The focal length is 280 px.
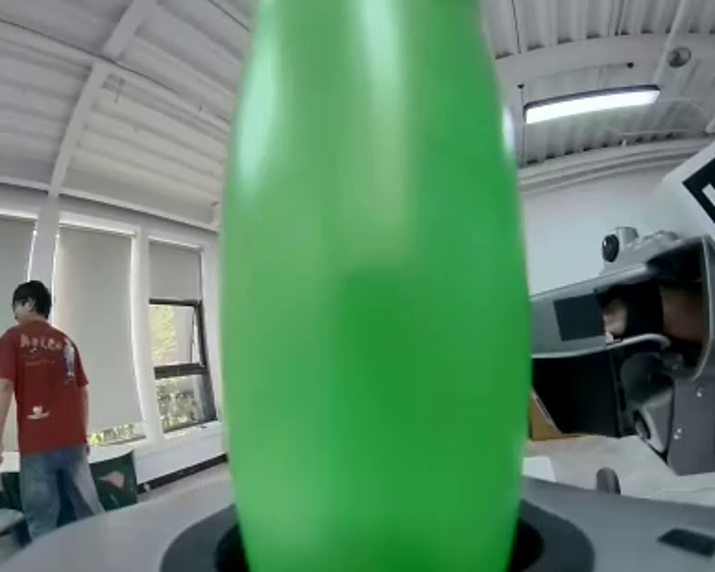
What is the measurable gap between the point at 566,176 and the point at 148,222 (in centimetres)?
445.1

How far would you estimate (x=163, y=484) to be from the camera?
1.881 metres

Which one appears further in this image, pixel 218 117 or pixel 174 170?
pixel 174 170

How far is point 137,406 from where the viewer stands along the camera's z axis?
211.3 cm

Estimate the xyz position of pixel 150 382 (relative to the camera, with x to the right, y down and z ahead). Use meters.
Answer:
(-1.990, 0.857, 2.221)

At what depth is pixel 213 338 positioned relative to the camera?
118.72 inches

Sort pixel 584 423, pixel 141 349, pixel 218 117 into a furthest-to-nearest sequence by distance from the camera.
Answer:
pixel 141 349 → pixel 218 117 → pixel 584 423

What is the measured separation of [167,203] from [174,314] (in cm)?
120.8

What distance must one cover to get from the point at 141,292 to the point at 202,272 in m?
0.837

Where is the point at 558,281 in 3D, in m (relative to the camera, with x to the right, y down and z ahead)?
(2.124, -0.109, 2.574)

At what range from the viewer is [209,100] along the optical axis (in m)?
1.743

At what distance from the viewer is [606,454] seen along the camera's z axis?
4.198 feet

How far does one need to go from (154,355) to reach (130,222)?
1.396 metres

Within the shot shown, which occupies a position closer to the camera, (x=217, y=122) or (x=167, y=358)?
(x=217, y=122)

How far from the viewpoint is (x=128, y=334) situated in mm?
2260

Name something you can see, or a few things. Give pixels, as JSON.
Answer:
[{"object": "bottle", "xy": [372, 320]}]

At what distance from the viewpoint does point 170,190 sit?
2581 mm

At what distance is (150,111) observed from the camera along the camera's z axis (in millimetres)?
1655
